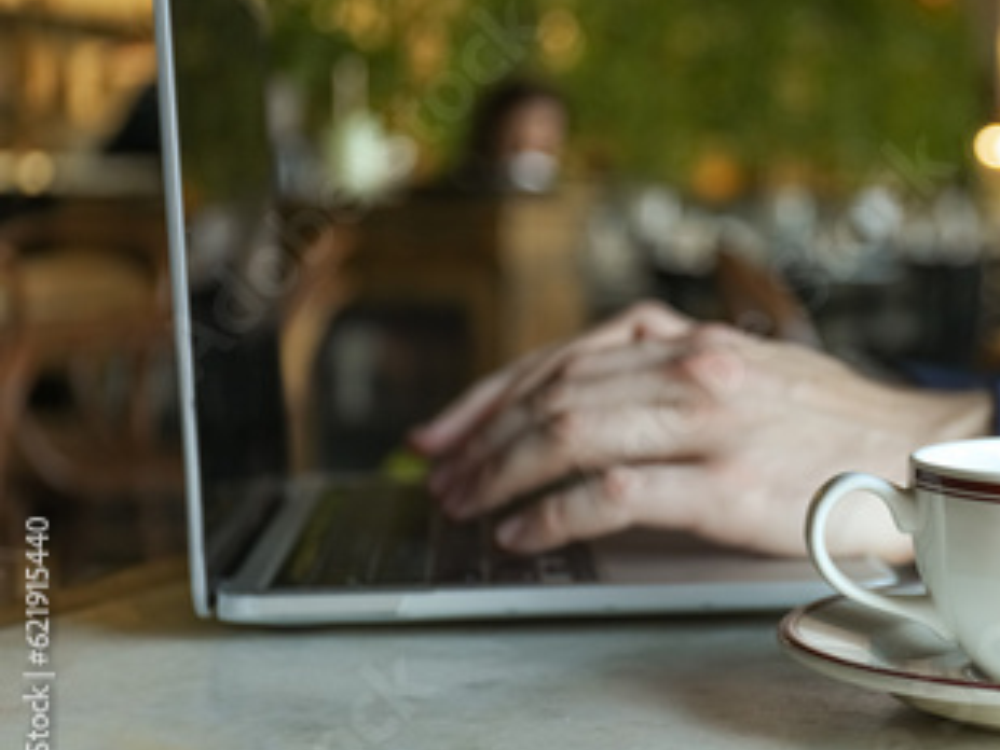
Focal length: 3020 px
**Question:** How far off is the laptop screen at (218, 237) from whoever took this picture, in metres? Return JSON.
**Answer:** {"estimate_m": 1.079}

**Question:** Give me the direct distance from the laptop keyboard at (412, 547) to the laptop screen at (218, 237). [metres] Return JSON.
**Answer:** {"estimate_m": 0.170}

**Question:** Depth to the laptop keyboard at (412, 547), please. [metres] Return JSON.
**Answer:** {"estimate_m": 0.973}

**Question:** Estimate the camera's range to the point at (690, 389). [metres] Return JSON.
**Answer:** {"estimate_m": 0.927}

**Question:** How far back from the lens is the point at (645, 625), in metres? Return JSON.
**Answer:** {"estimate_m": 0.896}

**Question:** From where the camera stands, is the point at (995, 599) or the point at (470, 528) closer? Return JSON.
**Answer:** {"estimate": "point at (995, 599)"}

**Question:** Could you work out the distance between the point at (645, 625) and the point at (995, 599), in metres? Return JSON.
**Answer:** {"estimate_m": 0.174}

